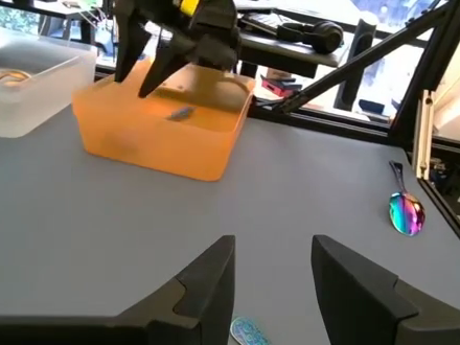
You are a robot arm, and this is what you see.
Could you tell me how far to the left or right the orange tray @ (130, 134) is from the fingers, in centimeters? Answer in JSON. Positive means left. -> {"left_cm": 12.8}
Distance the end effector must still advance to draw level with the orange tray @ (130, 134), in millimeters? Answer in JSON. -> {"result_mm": 258}
